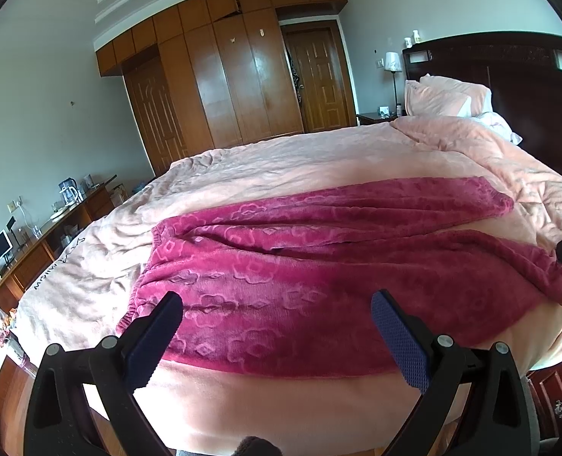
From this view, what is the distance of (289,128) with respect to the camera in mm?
2765

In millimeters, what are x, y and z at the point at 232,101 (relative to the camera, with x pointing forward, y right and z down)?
(2565, -595, -1562)

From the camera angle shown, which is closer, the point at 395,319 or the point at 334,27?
the point at 395,319

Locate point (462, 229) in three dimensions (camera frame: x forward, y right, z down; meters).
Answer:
(0.368, 0.363, 0.005)

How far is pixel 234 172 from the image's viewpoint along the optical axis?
3.377ft

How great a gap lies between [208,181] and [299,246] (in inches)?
29.22

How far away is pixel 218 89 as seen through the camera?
8.101ft

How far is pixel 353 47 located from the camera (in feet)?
7.845

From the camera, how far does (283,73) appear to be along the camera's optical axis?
7.796 feet

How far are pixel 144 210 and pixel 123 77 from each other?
3819 millimetres

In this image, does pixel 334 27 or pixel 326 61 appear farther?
pixel 326 61

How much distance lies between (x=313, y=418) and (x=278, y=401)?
50mm

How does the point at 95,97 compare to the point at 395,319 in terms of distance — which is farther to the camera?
the point at 95,97

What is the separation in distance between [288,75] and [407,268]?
9.214 ft

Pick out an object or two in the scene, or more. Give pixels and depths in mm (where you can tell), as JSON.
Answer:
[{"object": "pink duvet", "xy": [280, 164]}, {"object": "wooden wardrobe", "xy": [223, 81], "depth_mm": 2412}, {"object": "kettle", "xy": [69, 191]}]

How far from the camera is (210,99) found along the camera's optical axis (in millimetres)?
2534

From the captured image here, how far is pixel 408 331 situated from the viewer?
7.5 centimetres

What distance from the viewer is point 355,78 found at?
281.2 cm
